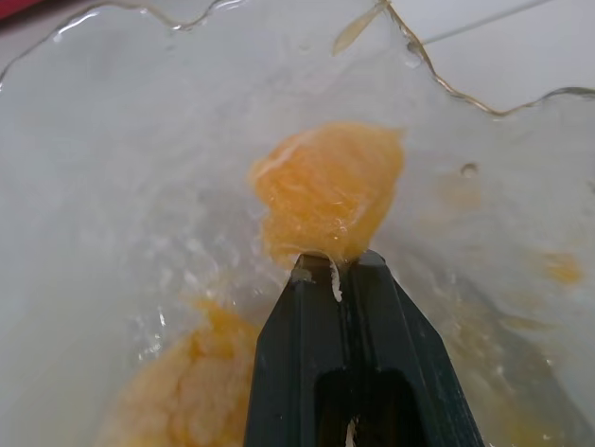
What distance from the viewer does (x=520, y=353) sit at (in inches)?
4.06

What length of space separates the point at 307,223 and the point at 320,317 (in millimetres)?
23

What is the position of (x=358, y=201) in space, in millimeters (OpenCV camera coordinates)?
(13, -5, 82)

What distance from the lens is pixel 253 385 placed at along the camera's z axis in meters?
0.06

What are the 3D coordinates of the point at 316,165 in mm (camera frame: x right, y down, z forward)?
(4, -13, 83)

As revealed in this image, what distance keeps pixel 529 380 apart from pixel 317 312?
7.2 centimetres

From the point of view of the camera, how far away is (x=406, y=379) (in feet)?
0.19

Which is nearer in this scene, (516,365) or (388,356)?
(388,356)

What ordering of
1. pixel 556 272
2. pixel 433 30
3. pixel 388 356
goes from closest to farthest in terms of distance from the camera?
pixel 388 356 < pixel 556 272 < pixel 433 30

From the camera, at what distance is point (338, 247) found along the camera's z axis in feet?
0.28

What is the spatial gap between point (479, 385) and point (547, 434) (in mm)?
18

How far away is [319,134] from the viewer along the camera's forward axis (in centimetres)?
8.8

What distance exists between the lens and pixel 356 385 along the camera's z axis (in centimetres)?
6.4

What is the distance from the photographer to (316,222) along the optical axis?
82 mm

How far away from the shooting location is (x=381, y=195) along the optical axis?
8.6 centimetres

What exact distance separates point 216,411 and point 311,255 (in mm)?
41

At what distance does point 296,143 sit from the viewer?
0.290 feet

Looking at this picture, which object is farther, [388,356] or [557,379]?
[557,379]

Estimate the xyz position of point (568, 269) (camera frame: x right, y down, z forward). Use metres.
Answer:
(0.078, 0.013, 0.106)

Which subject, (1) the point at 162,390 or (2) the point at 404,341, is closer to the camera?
(2) the point at 404,341

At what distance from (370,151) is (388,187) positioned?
0.033 feet

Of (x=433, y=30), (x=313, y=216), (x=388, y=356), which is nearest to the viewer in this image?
(x=388, y=356)
